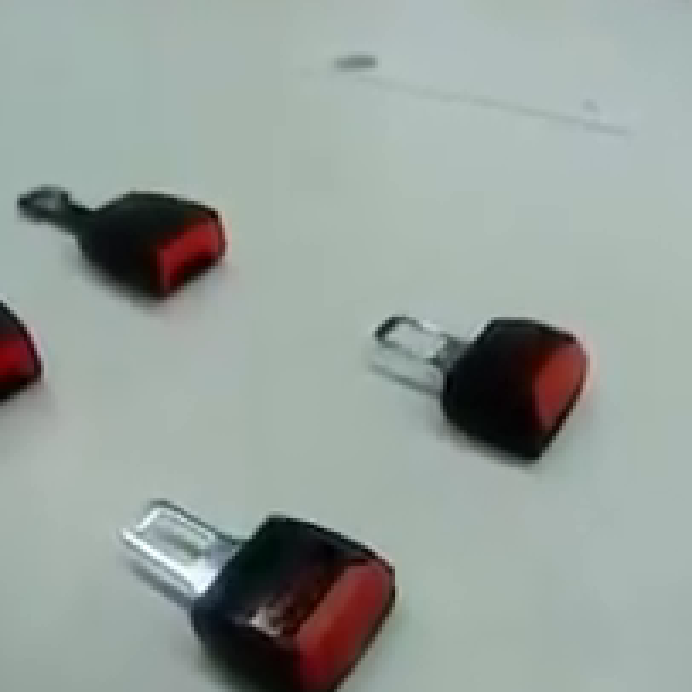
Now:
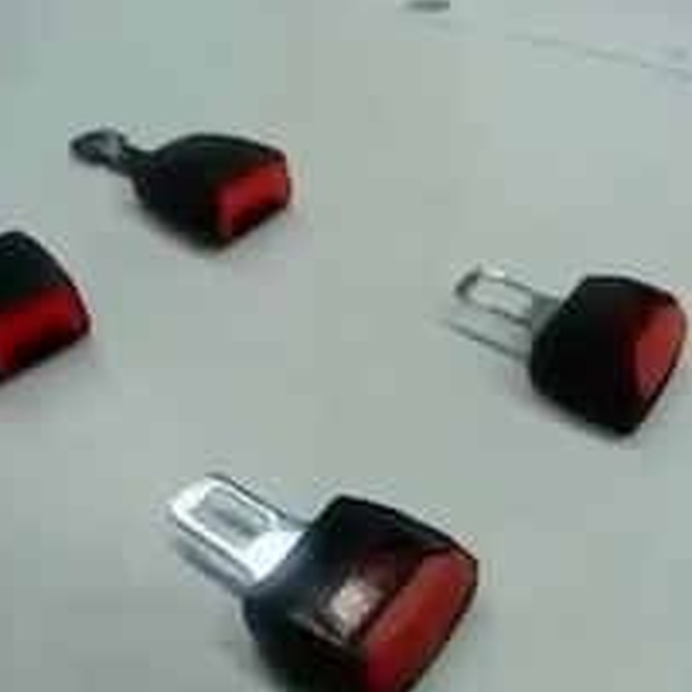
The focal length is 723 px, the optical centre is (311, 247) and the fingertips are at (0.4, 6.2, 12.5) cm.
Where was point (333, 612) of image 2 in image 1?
[269, 613]
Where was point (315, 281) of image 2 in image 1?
[247, 329]
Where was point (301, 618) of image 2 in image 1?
[242, 620]
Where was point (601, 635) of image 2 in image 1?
[512, 636]
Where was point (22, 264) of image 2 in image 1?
out of view
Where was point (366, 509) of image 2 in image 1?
[294, 526]
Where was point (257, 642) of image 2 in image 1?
[203, 645]
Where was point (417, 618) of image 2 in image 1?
[343, 619]
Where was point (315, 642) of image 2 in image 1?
[255, 640]
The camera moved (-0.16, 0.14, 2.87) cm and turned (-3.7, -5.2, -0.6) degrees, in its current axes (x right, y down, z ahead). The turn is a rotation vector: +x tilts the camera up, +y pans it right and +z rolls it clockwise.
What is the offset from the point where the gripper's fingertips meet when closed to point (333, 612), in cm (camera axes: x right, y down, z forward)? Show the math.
Same point in image 1: (269, 613)
Lens distortion: too large to triangulate
Depth ≈ 16.2 cm
Right of the camera ≈ 0.6 cm
Down from the camera ≈ 9.0 cm
Offset = (right, down, depth) - fingertips = (0.6, 9.0, 16.2) - (0.4, 6.2, 12.5) = (0.2, 2.8, 3.7) cm
Between the fingers? no
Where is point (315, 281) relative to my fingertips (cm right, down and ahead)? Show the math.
Same point in image 1: (247, 329)
Lens distortion: small
With the camera's turn undone = (247, 329) rotated by (3.7, 5.2, 0.6) degrees = (312, 281)
Shift in x = 312 - 315 = -3 px, too small to triangulate
Depth ≈ 31.4 cm
Right of the camera = (x - centre x) × depth / focal length = (315 - 311) × 31.4 / 723 = 0.2 cm
Down from the camera = (y - centre y) × depth / focal length = (281 - 247) × 31.4 / 723 = 1.5 cm
Offset = (right, down, depth) - fingertips = (0.2, 1.5, 31.4) - (0.4, 6.2, 12.5) = (-0.2, -4.7, 18.9) cm
Between the fingers? no
